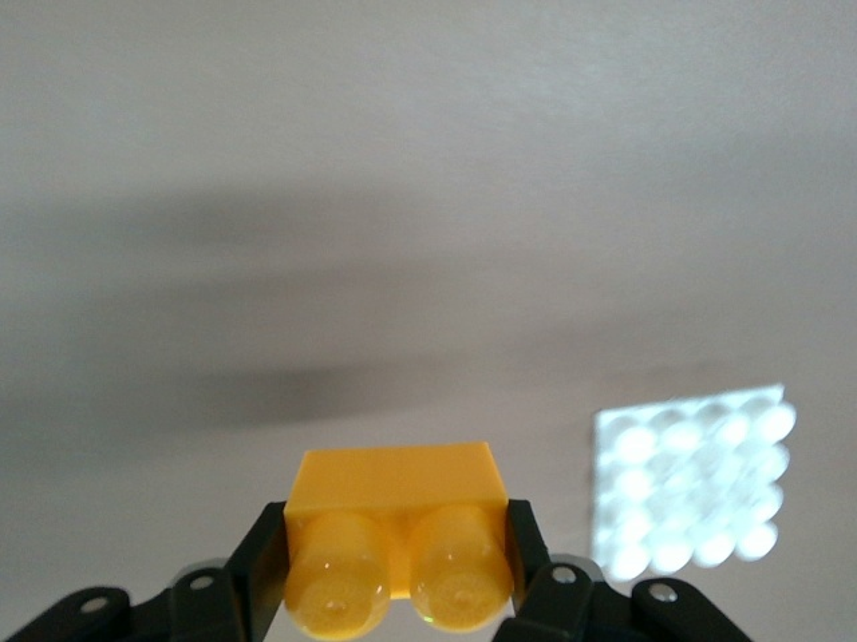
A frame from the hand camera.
If you covered the half of the photo that doesn't show the flat white studded square plate seen at (690, 483), which half would stay visible, right or left? -> right
To move the flat white studded square plate seen at (690, 483) toward the middle of the image, do I slide it left or right? -> left
